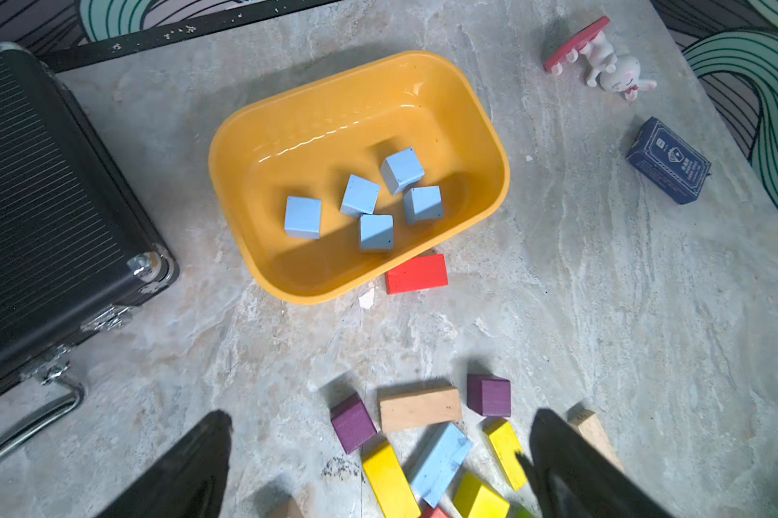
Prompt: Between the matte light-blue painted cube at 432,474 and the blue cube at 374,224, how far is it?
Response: The blue cube at 374,224 and the matte light-blue painted cube at 432,474 sit about 21.2 cm from each other.

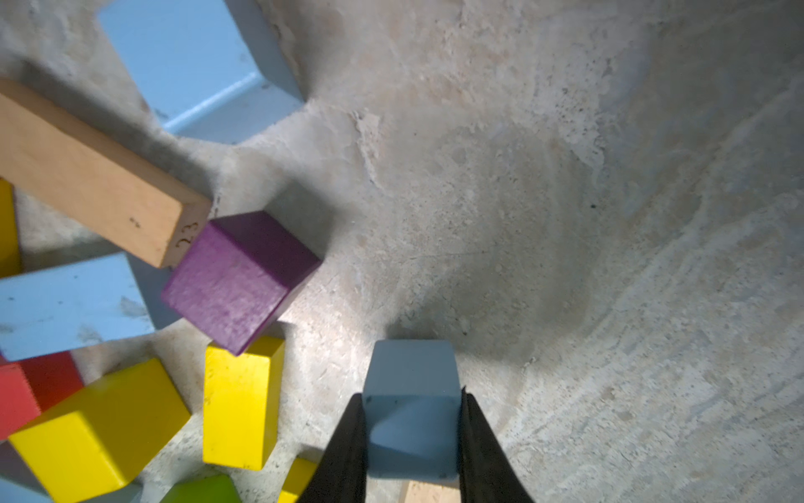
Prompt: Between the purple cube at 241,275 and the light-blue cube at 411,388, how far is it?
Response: The light-blue cube at 411,388 and the purple cube at 241,275 sit about 5.9 cm from each other.

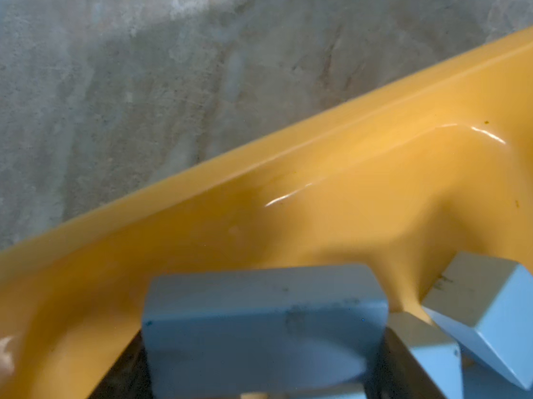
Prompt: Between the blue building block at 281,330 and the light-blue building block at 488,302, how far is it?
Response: The light-blue building block at 488,302 and the blue building block at 281,330 sit about 8.8 cm from each other.

